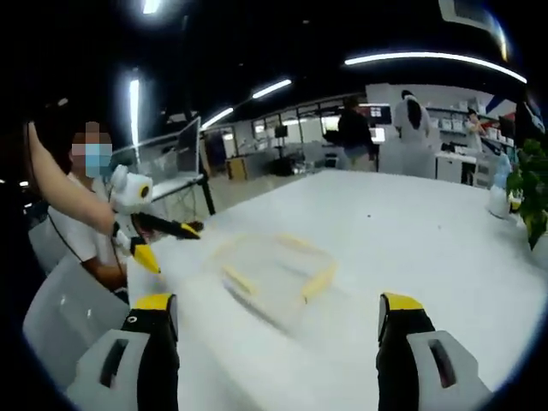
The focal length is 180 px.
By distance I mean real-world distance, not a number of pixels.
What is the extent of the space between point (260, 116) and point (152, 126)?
121.42 inches

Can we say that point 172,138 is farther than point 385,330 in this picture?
Yes

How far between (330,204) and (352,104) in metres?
2.371

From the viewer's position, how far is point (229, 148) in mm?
4928

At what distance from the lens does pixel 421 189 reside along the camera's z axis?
587 mm

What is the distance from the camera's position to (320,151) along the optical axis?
10.760 feet

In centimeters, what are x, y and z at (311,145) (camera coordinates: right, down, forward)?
(65.9, -125.6, 330.8)

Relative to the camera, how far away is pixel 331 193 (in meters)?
0.702

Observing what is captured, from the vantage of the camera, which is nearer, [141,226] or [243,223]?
[141,226]

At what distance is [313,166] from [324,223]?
287.1 centimetres

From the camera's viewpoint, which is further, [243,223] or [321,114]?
[321,114]

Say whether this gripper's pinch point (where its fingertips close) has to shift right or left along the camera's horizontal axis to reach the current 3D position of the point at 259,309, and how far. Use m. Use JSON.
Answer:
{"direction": "left", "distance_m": 0.039}

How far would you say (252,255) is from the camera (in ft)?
1.266

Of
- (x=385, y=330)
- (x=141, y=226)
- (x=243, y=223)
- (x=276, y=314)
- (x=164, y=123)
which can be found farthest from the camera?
(x=164, y=123)

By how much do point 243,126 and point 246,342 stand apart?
5350 mm

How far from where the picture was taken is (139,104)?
261.1 cm

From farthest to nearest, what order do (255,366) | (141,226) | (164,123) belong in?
(164,123) > (141,226) > (255,366)

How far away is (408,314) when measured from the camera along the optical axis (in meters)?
0.064

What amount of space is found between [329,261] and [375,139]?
3214mm

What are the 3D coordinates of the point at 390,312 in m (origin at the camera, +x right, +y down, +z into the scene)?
(0.061, 0.055, 0.072)

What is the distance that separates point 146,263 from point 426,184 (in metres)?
1.009

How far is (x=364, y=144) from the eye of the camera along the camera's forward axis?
2244 mm

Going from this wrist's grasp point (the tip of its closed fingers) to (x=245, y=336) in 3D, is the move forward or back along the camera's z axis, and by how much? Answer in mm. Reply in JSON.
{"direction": "forward", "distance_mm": 72}

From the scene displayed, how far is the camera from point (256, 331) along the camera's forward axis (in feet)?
0.675

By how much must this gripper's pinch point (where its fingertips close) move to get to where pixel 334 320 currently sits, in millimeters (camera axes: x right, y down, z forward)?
(66, 92, 76)

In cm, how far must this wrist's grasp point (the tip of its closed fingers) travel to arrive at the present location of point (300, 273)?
19.1

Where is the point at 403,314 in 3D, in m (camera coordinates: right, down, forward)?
(0.066, 0.054, 0.066)
